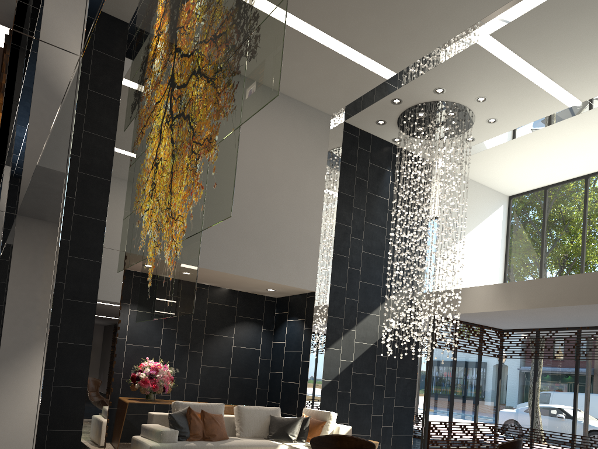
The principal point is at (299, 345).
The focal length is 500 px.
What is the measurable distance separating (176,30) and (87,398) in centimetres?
442

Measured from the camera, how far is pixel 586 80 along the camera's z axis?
287 inches

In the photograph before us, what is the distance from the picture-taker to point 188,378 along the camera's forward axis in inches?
344

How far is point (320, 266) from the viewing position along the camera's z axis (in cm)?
873

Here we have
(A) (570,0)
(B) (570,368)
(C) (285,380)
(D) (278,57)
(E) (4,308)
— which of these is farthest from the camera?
(B) (570,368)

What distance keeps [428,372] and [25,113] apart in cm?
887

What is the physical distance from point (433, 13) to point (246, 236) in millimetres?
3844

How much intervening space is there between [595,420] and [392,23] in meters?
7.82

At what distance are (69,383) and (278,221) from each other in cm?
404

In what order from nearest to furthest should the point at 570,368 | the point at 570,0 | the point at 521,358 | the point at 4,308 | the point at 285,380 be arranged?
the point at 4,308 → the point at 570,0 → the point at 285,380 → the point at 570,368 → the point at 521,358

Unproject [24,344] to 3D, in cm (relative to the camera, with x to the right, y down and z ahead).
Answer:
(-130, 0, 239)

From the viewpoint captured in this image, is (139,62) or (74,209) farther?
(74,209)

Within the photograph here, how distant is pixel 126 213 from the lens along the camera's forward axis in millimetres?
5243

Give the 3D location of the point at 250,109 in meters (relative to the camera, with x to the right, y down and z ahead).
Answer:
(-0.29, -1.39, 2.98)

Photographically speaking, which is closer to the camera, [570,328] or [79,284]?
[79,284]

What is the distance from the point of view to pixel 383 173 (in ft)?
31.3

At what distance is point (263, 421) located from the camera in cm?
697

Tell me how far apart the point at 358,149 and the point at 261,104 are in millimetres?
6859

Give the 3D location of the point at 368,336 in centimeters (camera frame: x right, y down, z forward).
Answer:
(129, -17, 932)

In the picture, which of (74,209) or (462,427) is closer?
(74,209)

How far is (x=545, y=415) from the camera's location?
1046 centimetres

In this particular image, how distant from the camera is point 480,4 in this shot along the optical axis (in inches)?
238

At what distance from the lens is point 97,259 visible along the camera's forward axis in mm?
6690
